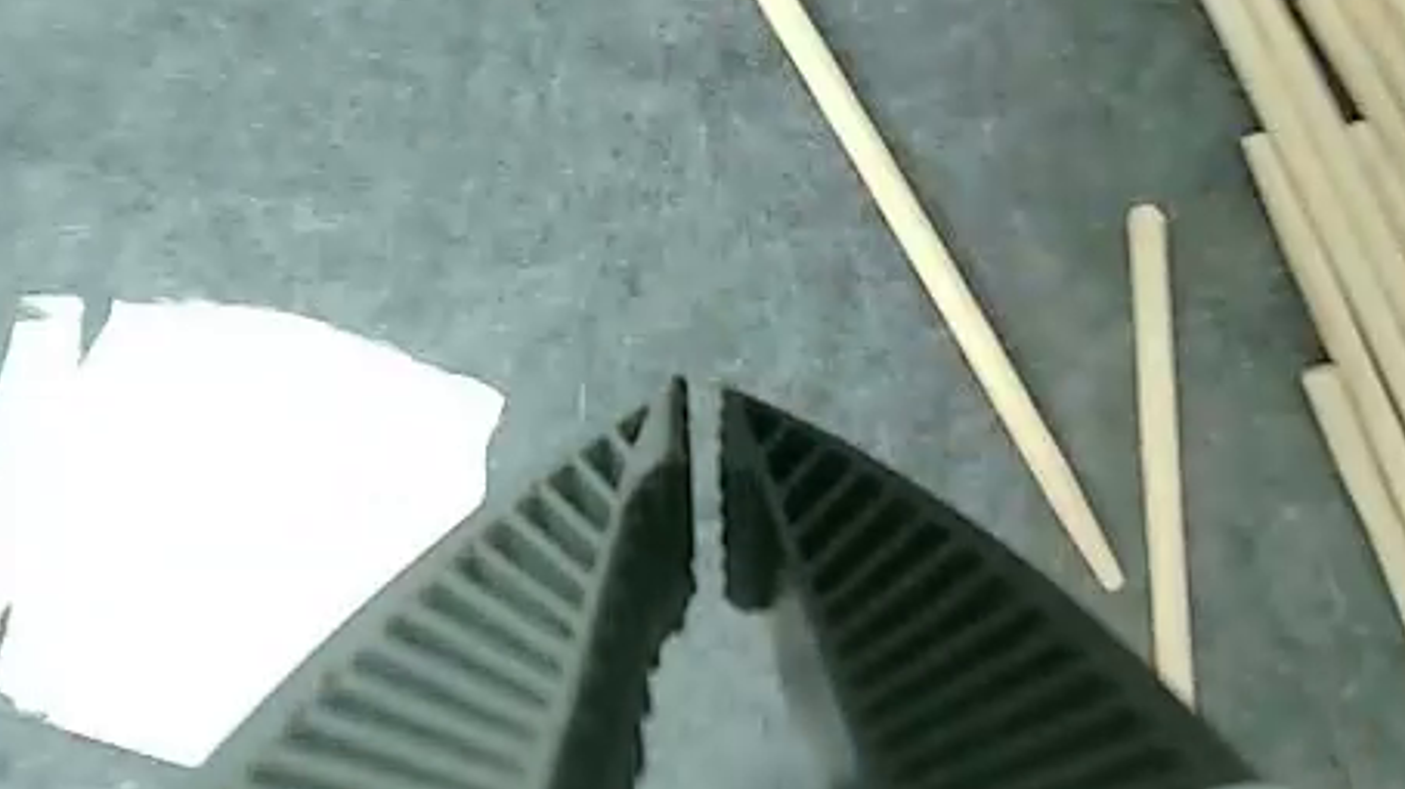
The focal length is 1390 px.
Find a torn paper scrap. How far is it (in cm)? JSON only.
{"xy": [205, 484], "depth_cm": 22.6}
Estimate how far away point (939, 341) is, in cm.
22.8
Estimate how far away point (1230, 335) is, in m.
0.230
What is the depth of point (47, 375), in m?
0.223
